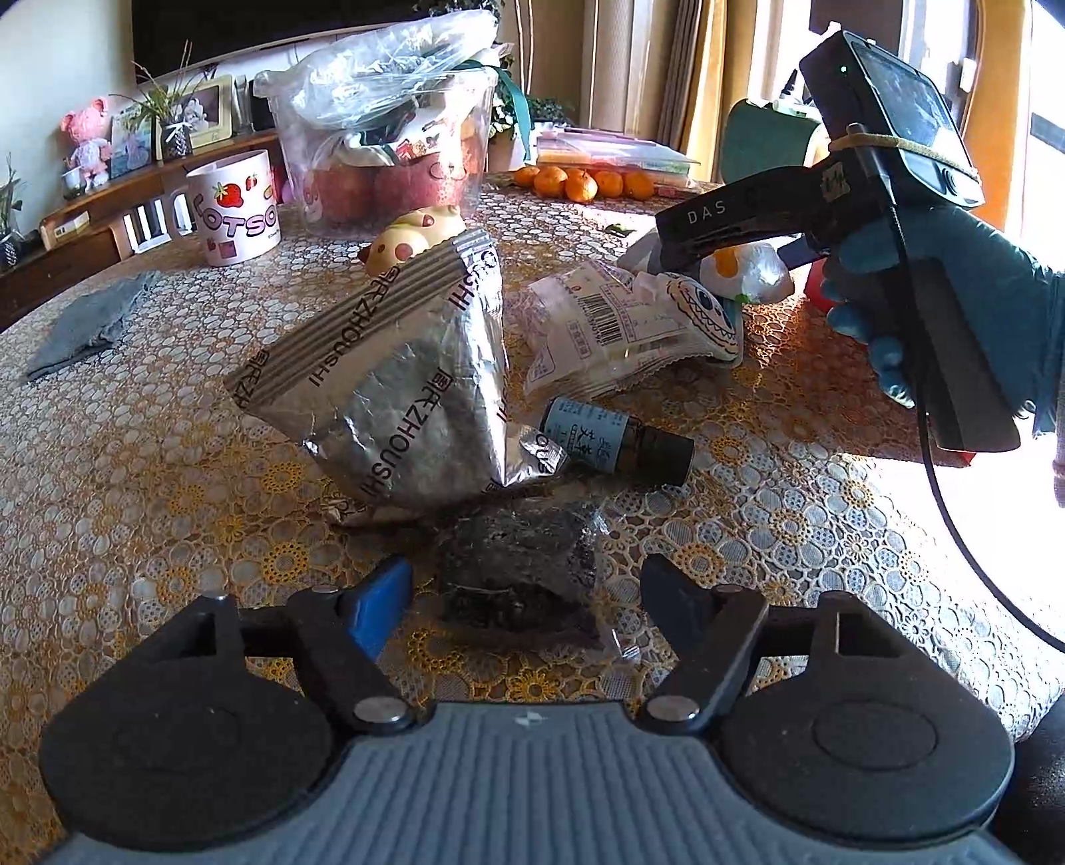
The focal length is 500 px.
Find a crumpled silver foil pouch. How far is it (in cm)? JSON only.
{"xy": [399, 374], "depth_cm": 14.6}
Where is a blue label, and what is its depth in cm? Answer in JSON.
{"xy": [616, 436], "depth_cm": 18.8}
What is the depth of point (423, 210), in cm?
31.5
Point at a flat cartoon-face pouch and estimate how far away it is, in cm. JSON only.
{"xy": [705, 313], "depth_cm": 22.2}
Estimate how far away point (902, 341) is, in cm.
16.2
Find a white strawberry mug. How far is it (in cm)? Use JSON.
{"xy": [231, 207], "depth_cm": 34.4}
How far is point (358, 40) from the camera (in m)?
0.316
